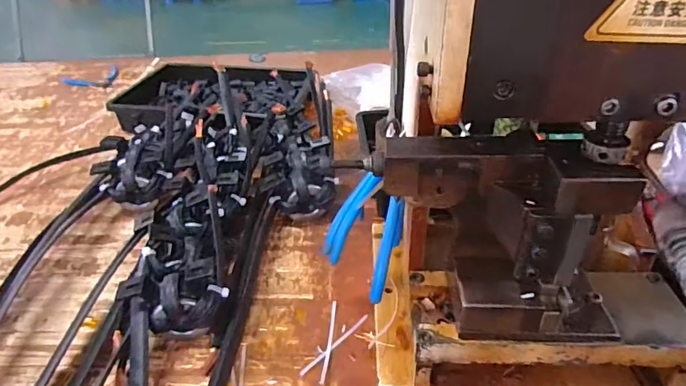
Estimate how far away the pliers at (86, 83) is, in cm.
116.1
